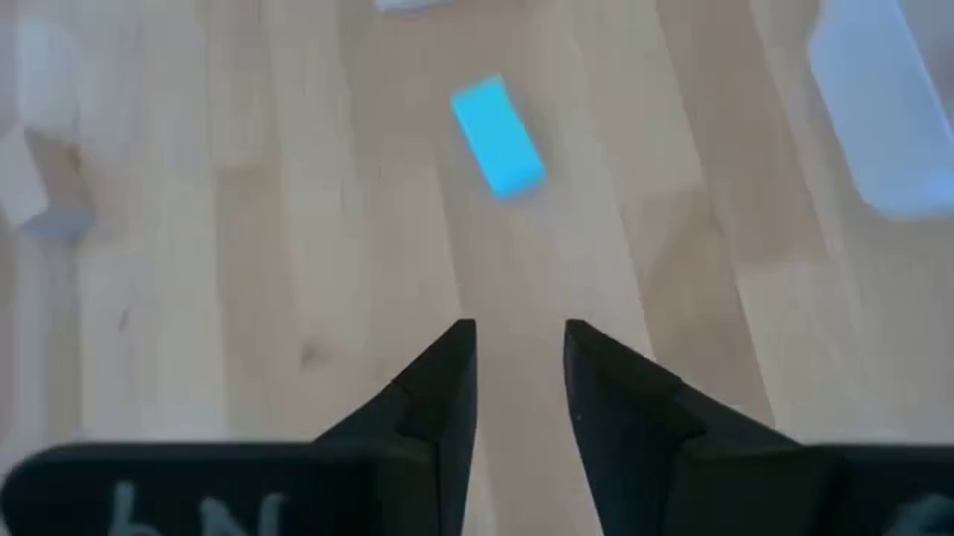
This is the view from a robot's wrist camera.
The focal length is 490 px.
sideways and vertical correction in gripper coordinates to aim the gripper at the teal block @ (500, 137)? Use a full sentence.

Aligning the claw with the teal block @ (500, 137) in gripper coordinates takes 0.4 centimetres right and 3.1 centimetres up.

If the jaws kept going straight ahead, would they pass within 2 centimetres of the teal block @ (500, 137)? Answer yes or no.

no

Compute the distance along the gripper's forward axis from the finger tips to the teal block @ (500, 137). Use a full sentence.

The forward offset of the teal block @ (500, 137) from the gripper's fingertips along the gripper's pointing direction is 16.8 centimetres.

